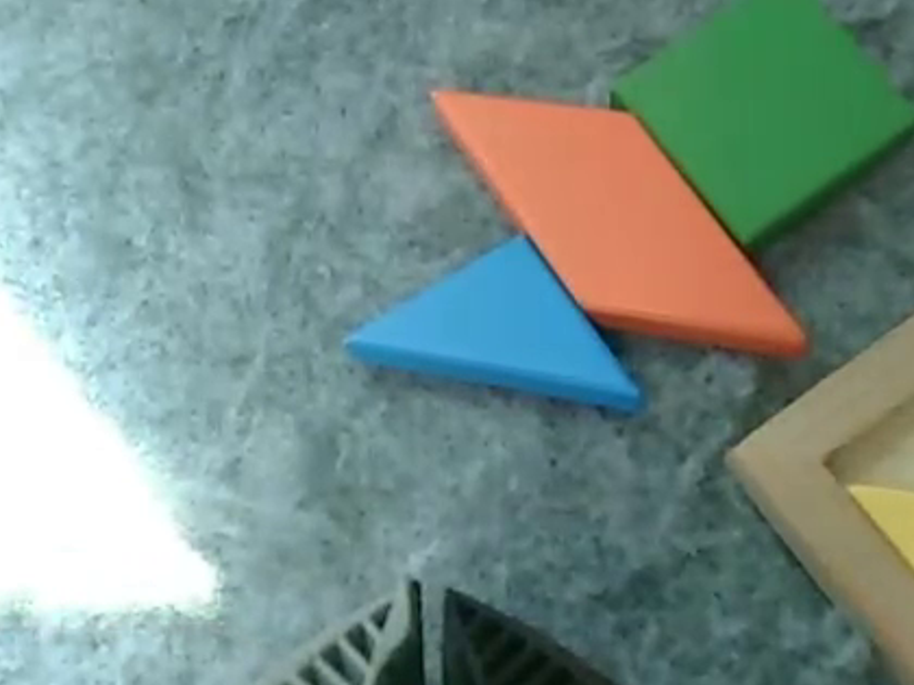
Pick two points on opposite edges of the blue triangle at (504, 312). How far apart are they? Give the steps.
True span ≈ 2.2 cm
Edge pixels: (491, 385), (518, 237)
Apparent span = √((518 - 491)² + (385 - 237)²) = 150 px
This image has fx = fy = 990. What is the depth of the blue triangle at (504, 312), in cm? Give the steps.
Depth = focal length · true span / apparent span = 990 · 2.2 / 150 = 14.5 cm
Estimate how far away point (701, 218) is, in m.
0.142
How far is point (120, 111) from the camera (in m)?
0.158
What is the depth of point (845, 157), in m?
0.142
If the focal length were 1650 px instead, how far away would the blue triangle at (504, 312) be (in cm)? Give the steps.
Depth = focal length · true span / apparent span = 1650 · 2.2 / 150 = 24.2 cm
